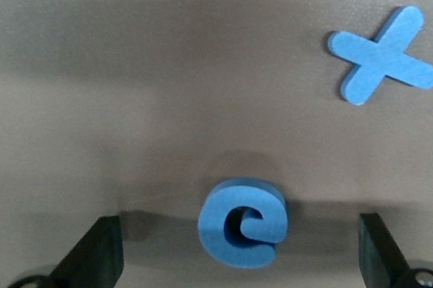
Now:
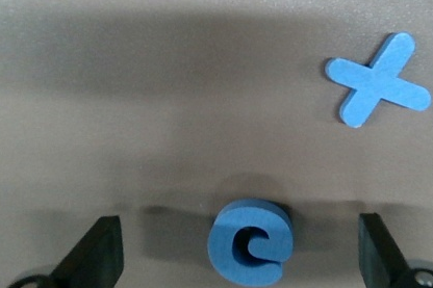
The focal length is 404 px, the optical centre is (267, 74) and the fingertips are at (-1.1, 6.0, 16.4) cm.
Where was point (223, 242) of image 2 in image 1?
[214, 223]
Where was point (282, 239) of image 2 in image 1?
[276, 219]
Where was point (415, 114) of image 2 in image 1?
[420, 93]
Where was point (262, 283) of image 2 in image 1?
[254, 265]
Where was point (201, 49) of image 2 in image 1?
[197, 20]
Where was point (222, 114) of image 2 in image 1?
[218, 92]
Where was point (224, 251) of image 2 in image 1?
[215, 231]
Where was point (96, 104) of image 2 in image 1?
[86, 87]
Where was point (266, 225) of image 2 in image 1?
[260, 205]
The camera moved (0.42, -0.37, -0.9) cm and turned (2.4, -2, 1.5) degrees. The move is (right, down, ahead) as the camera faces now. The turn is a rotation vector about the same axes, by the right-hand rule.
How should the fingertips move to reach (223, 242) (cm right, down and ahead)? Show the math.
In image 1: (214, 223)
Lens distortion: small
Without the rotation = (214, 223) rotated by (-2.4, 2, -1.5) degrees = (232, 243)
Shift in x = 232 - 223 = 9 px, too small to triangulate
Depth ≈ 14.6 cm
Right of the camera = (x - centre x) * depth / focal length = (223 - 267) * 14.6 / 404 = -1.6 cm
Down from the camera = (y - centre y) * depth / focal length = (242 - 74) * 14.6 / 404 = 6.1 cm
Offset = (right, down, depth) - fingertips = (-1.6, 6.1, 14.6) - (-1.1, 6.0, 16.4) = (-0.5, 0.1, -1.8) cm
Is that point where the fingertips would close? yes
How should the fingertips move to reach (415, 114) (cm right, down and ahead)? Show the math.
In image 1: (420, 93)
Lens distortion: small
Without the rotation = (420, 93) rotated by (-2.4, 2, -1.5) degrees = (437, 106)
Shift in x = 437 - 415 = 22 px
Pixels from centre = 437 - 267 = 170 px
Depth = (focal length * move right - pixels from centre * move ahead) / shift = (404 * 0.42 - 170 * (-0.9)) / 22 = (169.68 - (-153)) / 22 = 322.68 / 22 = 14.7 cm
Right of the camera = (x - centre x) * depth / focal length = (415 - 267) * 14.7 / 404 = 5.4 cm
Down from the camera = (y - centre y) * depth / focal length = (114 - 74) * 14.7 / 404 = 1.5 cm
Offset = (right, down, depth) - fingertips = (5.4, 1.5, 14.7) - (-1.1, 6.0, 16.4) = (6.5, -4.5, -1.7) cm
Is that point where the fingertips would close? no
